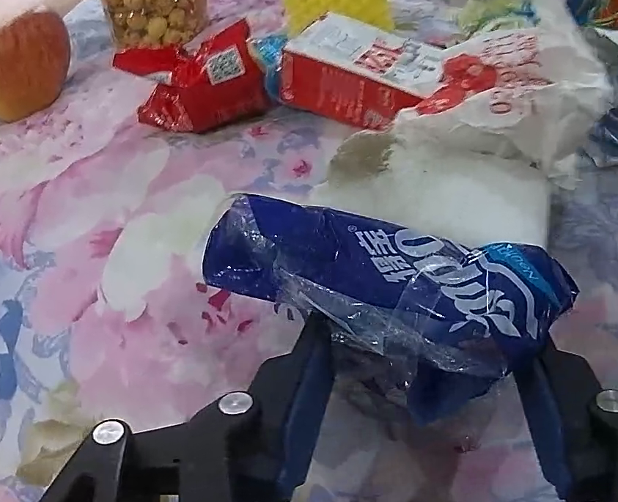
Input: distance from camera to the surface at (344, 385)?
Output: ~13.1 cm.
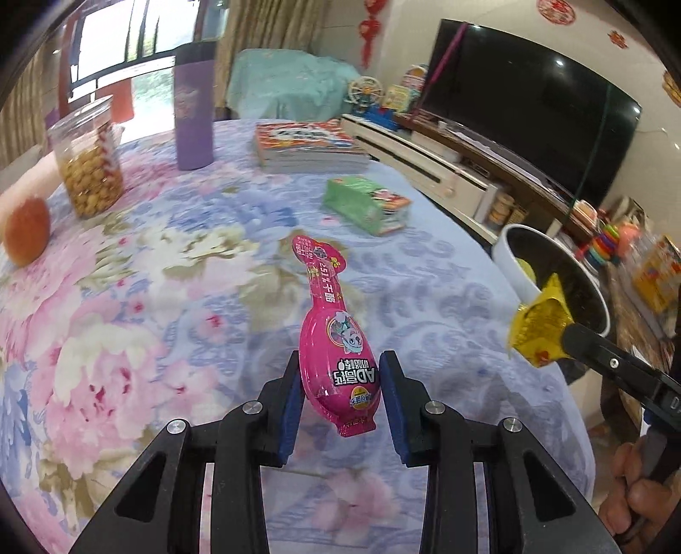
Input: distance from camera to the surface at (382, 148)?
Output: ~135.0 cm.
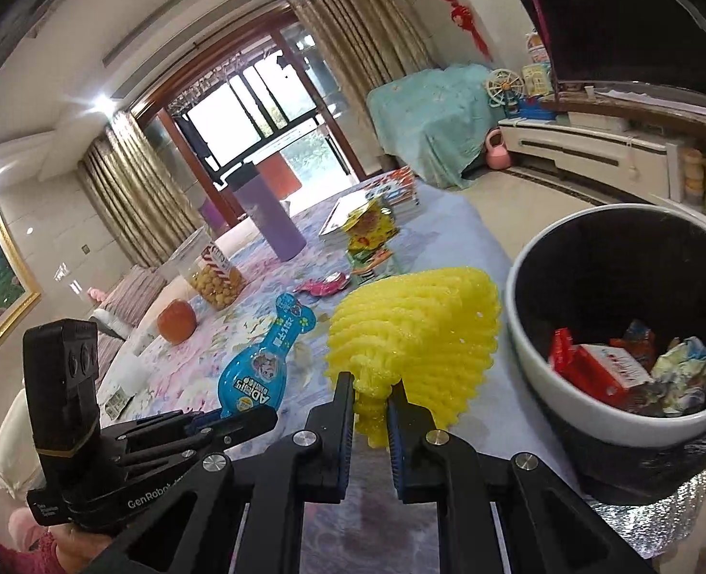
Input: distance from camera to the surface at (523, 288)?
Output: ~16.9 cm.
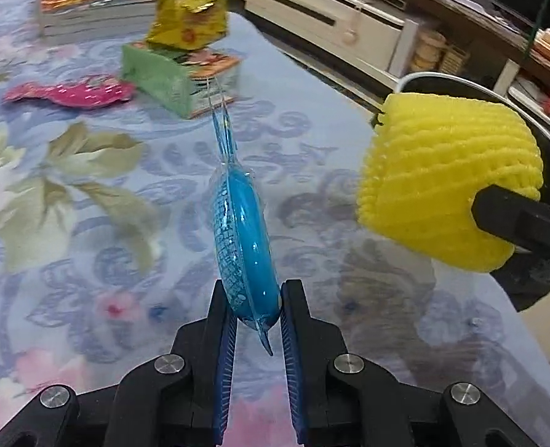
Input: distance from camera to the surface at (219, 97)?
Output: ~27.0 cm.
